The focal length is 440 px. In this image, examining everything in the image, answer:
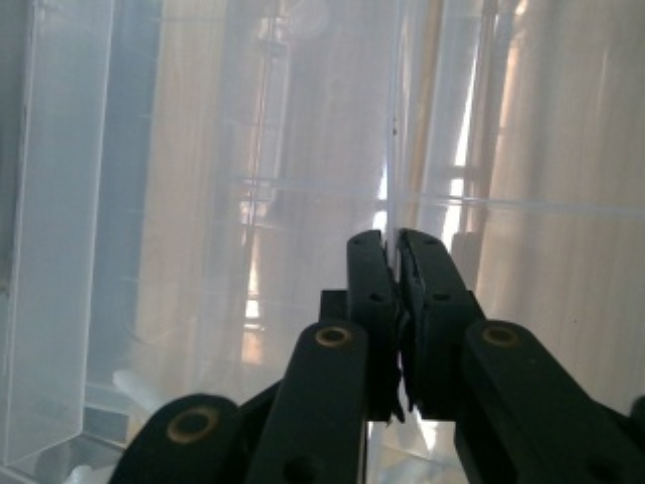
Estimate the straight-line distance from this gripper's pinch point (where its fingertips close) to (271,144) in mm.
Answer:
201

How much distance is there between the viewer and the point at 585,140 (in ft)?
0.792

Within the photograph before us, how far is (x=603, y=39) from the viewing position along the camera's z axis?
0.235 m

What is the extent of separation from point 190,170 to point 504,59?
0.224 metres

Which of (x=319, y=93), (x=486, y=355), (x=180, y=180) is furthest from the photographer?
(x=180, y=180)

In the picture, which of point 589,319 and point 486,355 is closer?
point 486,355

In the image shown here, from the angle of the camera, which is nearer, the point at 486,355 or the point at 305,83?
the point at 486,355

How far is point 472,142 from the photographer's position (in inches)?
10.41

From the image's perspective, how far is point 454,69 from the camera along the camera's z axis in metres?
0.264

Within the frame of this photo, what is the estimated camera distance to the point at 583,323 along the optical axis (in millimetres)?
245

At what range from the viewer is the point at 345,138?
0.912ft

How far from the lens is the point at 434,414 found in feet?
0.273

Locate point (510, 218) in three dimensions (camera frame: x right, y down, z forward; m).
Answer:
(0.115, -0.014, 0.260)

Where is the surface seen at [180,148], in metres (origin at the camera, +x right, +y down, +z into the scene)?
(-0.104, -0.069, 0.326)

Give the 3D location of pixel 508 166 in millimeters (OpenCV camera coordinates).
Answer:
(114, -46, 259)

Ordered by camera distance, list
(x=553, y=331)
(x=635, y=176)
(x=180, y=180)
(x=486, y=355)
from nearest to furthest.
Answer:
(x=486, y=355)
(x=635, y=176)
(x=553, y=331)
(x=180, y=180)

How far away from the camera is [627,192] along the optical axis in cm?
23.4

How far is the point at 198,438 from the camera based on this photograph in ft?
0.182

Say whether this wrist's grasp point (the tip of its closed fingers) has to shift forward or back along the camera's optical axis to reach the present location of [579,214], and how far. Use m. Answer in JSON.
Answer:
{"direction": "forward", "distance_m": 0.132}

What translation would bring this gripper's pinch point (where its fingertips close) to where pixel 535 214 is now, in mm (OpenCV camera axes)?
(111, -24, 142)

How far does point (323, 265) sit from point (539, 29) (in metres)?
0.193

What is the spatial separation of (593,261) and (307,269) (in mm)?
172

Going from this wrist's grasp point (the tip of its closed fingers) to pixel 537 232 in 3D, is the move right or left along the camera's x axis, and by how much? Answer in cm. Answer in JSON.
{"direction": "right", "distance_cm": 11.2}

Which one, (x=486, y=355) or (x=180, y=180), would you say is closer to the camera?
(x=486, y=355)

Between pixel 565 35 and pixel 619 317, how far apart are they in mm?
166

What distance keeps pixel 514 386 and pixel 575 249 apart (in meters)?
0.221
